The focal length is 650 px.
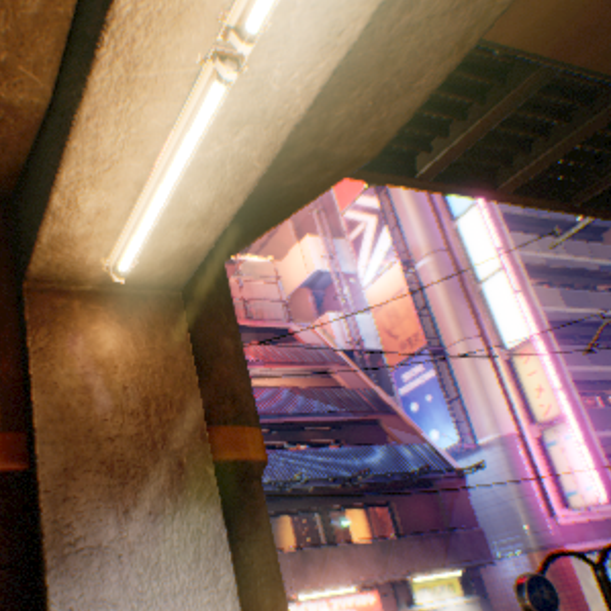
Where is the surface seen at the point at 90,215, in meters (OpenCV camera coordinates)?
(-1.67, -0.69, 4.92)

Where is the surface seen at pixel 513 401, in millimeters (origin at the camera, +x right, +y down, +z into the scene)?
(8376, 4115, 28950)

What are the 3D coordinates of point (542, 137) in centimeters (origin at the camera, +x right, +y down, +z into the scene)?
(353, -253, 1129)

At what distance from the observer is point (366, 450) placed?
24.0 m

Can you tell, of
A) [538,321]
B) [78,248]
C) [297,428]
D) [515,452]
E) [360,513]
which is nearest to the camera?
[78,248]

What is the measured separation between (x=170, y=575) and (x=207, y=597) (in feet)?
1.14

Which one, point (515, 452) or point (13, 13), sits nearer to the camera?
point (13, 13)

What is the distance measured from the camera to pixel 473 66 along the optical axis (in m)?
9.52

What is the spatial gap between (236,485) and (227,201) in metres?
2.60

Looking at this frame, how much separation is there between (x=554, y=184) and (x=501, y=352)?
18623mm

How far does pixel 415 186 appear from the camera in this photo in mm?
11197

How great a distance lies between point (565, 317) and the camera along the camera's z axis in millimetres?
34188

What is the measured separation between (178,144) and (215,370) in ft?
8.54

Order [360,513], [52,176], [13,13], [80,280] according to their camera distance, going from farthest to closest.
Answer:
[360,513] > [80,280] > [52,176] > [13,13]

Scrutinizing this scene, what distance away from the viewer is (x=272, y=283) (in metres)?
34.5

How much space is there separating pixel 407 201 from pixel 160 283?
2865cm

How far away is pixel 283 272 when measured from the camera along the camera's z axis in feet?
122

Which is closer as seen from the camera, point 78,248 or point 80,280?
point 78,248

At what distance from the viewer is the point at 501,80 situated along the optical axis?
983 cm

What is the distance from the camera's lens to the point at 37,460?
15.6ft

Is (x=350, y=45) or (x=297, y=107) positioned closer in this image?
(x=350, y=45)

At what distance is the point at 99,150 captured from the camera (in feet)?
14.3

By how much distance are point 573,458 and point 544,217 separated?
49.7 feet
